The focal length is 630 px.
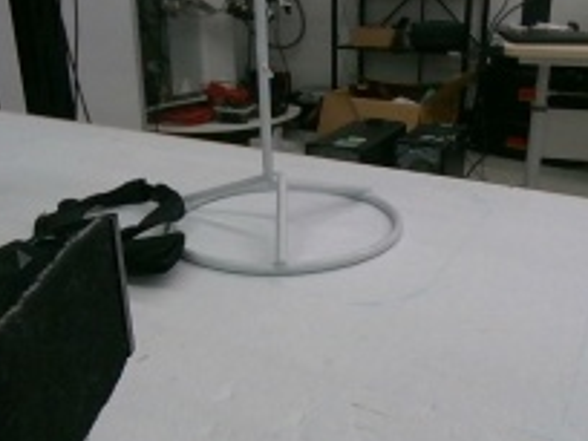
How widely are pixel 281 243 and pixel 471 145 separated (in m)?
2.68

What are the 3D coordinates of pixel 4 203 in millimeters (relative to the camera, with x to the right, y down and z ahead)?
(-187, -11, 417)

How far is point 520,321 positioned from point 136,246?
18.0 cm

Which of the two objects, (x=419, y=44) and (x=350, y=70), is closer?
(x=419, y=44)

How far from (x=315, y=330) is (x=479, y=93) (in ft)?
8.77

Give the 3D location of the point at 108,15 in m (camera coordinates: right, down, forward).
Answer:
(-0.723, -0.802, 2.494)

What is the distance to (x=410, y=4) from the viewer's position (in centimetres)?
324.6

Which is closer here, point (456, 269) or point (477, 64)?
point (456, 269)

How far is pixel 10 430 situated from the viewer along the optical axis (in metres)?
0.07

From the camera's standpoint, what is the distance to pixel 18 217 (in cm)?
39.1

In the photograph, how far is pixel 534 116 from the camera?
1777 mm

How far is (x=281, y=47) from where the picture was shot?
3579mm

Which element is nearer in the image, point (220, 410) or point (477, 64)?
point (220, 410)

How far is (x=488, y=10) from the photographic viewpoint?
300.6cm

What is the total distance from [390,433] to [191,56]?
3.19 meters

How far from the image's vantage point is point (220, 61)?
129.73 inches

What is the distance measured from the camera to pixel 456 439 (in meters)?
0.20
